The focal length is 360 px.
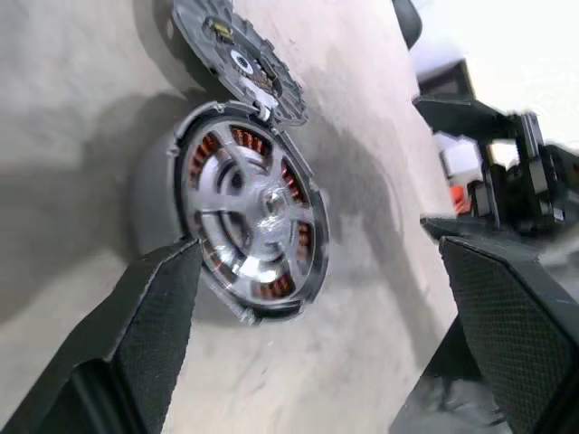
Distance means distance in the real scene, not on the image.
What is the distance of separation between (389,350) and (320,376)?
0.353 feet

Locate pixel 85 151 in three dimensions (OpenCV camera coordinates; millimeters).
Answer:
(-75, -25, 128)

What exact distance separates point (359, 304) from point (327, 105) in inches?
6.77

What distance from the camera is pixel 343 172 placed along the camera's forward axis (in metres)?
0.30

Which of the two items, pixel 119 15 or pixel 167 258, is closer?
pixel 167 258

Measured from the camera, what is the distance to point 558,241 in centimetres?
20.2

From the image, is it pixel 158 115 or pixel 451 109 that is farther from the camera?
pixel 451 109

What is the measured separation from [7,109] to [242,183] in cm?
8.2

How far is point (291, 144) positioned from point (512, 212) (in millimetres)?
149

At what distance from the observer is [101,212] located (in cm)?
12.5

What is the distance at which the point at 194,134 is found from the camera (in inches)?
5.12

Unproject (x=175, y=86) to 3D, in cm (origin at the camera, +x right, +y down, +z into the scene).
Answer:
(-5.6, -6.5, 17.1)

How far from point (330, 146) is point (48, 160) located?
216mm

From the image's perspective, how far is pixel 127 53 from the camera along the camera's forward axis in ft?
0.50

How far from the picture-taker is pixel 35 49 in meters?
0.12

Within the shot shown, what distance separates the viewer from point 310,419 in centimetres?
19.5

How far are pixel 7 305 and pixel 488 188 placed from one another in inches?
10.00

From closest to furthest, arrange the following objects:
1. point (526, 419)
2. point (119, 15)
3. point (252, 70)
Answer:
point (526, 419) < point (119, 15) < point (252, 70)

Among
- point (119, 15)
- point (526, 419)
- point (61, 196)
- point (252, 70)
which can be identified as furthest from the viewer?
point (252, 70)

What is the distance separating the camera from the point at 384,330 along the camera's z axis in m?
0.30

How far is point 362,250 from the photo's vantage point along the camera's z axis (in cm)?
29.6

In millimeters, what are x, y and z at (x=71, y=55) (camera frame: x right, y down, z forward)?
(-83, -63, 132)

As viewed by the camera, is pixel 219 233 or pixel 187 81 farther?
pixel 187 81
